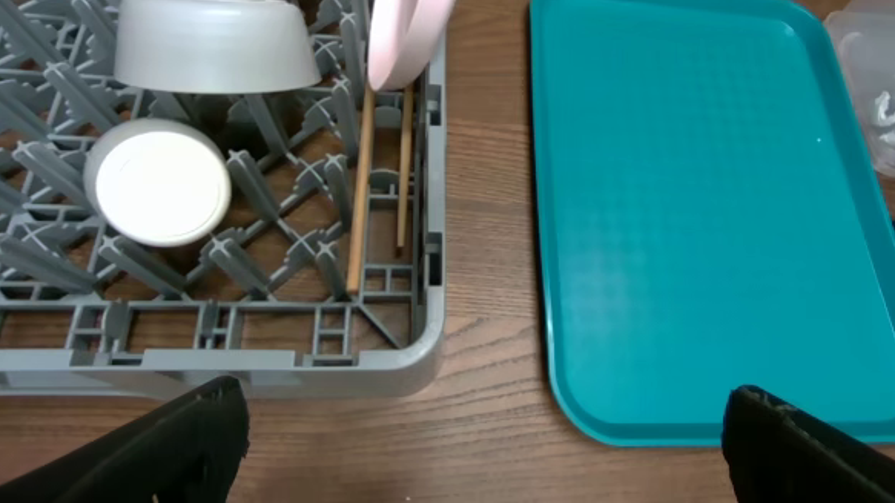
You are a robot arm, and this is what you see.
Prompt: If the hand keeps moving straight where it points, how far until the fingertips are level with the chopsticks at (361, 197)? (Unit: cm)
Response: 23.3 cm from the fingertips.

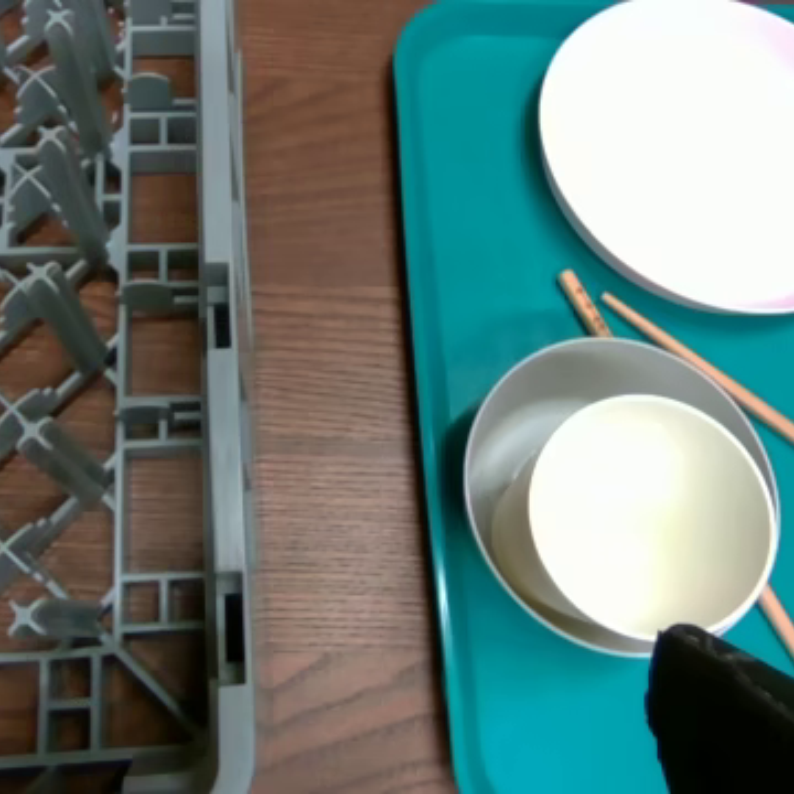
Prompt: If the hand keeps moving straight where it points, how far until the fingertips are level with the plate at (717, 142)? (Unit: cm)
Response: 32.4 cm from the fingertips.

